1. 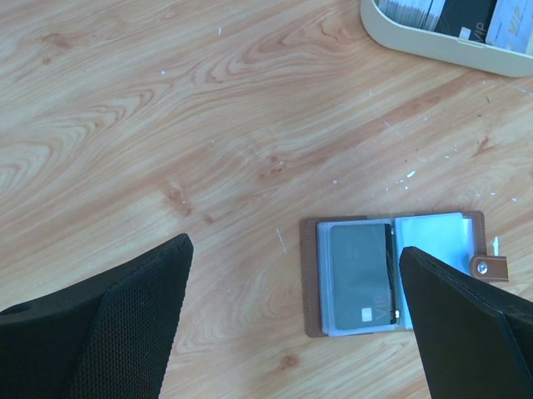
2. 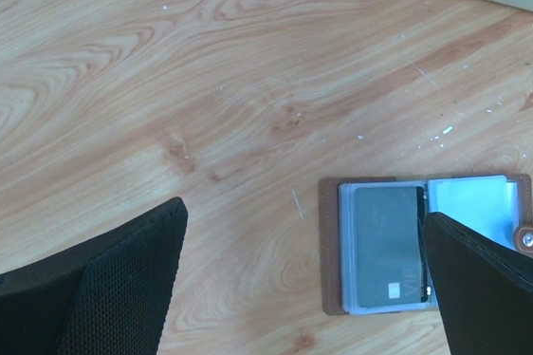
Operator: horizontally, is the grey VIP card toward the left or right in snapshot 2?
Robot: right
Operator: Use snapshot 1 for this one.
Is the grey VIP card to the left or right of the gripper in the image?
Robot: right
